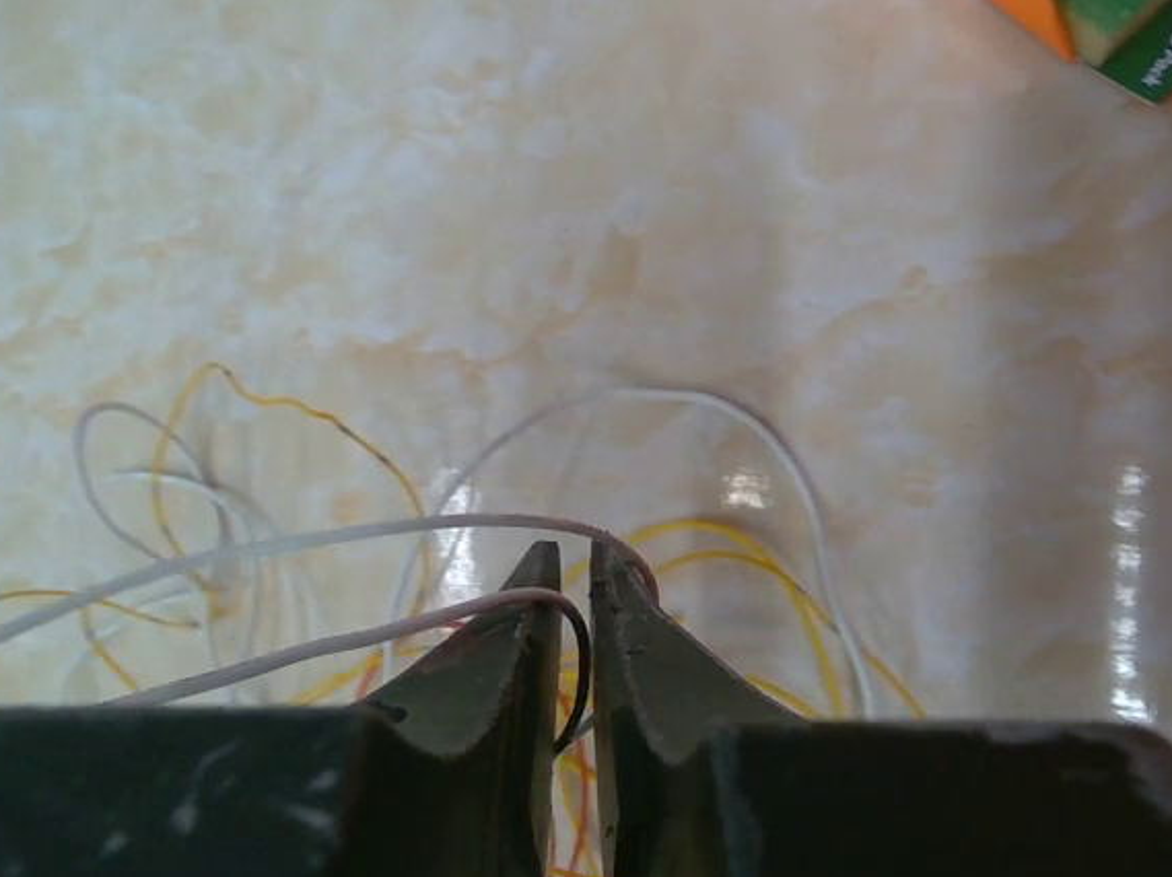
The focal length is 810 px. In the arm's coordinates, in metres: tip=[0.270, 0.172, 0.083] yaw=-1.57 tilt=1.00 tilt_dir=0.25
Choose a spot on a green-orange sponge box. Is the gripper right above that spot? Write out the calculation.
Green-orange sponge box: at (1148, 15)
Where the gripper would land: (676, 546)
Gap right in the picture: about 0.110 m
Gap up in the picture: about 0.116 m
Picture right, in the arm's axes = (cos(yaw), sin(yaw)) = (cos(-1.57), sin(-1.57)) = (0.001, -1.000)
Picture up, in the arm's axes = (-sin(yaw), cos(yaw)) = (1.000, 0.001)
Move = gap right * picture right + gap up * picture up = 0.110 * (0.001, -1.000) + 0.116 * (1.000, 0.001) = (0.116, -0.110) m
Target = tip + move = (0.270, 0.172) + (0.116, -0.110) = (0.386, 0.062) m
Distance to move = sqrt(0.116^2 + (-0.110)^2) = 0.160 m
Lined up (within 0.02 m)? 0.160 >= 0.02, so no
